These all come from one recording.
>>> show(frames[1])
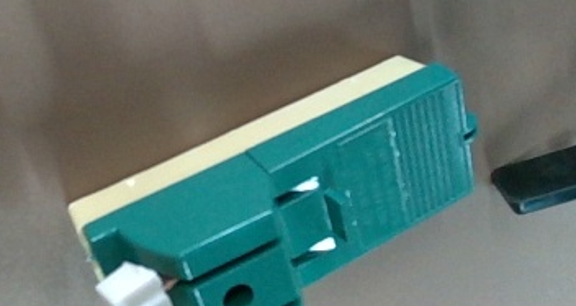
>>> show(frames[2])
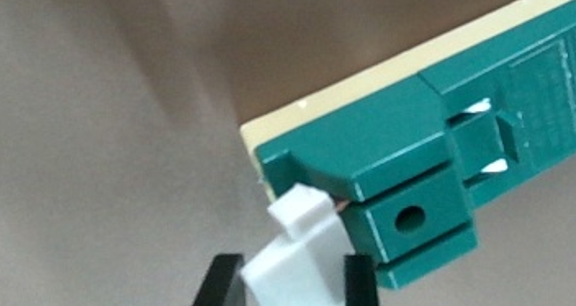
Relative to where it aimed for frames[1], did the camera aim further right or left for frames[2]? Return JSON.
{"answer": "left"}
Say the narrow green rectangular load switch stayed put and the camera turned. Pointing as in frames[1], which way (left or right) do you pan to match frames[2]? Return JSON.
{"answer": "left"}
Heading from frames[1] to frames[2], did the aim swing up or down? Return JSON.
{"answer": "down"}
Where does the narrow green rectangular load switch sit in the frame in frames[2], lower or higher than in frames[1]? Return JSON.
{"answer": "higher"}
